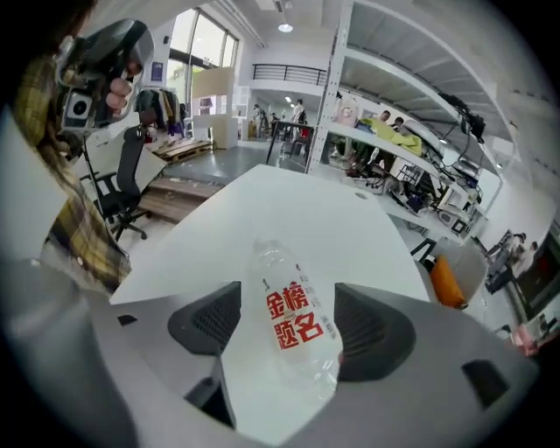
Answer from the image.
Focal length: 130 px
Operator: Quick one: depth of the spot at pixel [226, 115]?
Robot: The camera is 2.374 m from the spot at pixel [226, 115].
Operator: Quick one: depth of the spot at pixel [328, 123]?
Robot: The camera is 0.577 m from the spot at pixel [328, 123].
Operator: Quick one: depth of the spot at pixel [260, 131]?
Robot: The camera is 4.969 m from the spot at pixel [260, 131].
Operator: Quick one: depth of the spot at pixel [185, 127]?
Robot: The camera is 2.456 m from the spot at pixel [185, 127].
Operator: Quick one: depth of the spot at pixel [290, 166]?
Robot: The camera is 2.248 m from the spot at pixel [290, 166].
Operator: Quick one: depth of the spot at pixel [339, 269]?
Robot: The camera is 0.237 m from the spot at pixel [339, 269].
